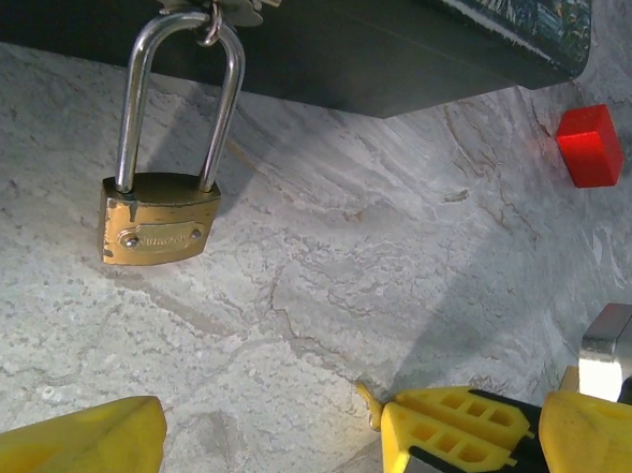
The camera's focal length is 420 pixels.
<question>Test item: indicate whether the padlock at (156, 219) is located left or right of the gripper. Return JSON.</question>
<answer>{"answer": "left"}</answer>
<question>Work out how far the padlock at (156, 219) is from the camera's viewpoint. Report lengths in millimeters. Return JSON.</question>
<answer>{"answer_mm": 111}</answer>
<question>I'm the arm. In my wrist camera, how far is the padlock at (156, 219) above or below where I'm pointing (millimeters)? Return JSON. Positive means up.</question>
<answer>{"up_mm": 33}</answer>
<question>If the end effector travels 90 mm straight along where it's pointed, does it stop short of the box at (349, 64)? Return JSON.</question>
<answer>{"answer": false}</answer>
